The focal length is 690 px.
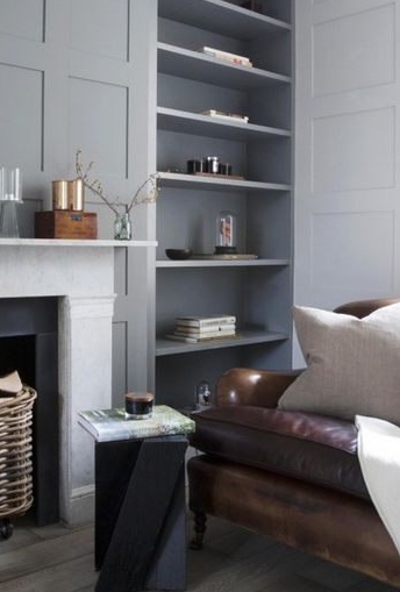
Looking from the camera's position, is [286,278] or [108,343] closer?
[108,343]

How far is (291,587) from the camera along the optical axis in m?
2.23

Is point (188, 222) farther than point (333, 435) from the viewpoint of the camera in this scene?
Yes

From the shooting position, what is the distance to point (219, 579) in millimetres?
2275

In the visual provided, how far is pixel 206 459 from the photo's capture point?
246 cm

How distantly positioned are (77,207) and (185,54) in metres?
1.12

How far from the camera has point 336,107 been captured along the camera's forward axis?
3.64 meters

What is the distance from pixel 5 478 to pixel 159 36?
2.36 meters

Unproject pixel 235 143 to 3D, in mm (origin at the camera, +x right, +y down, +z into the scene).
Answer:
(211, -907, 4070)

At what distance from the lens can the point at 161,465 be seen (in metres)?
2.17

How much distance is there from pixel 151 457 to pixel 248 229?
7.27 feet

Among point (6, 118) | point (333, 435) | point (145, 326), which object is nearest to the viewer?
point (333, 435)

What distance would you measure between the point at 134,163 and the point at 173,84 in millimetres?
875

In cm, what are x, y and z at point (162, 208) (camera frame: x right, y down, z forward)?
(-20, -47, 371)

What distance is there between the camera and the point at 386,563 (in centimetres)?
191

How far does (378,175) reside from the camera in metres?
3.48

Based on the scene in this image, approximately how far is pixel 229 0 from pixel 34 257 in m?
2.26

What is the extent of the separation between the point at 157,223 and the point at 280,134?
0.86 meters

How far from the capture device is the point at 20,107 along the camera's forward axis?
8.70ft

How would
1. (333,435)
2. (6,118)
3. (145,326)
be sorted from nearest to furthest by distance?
1. (333,435)
2. (6,118)
3. (145,326)

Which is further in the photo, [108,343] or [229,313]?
[229,313]

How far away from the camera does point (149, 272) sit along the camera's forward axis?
3163mm

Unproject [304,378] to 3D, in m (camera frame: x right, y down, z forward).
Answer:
(0.37, 0.29, 2.51)
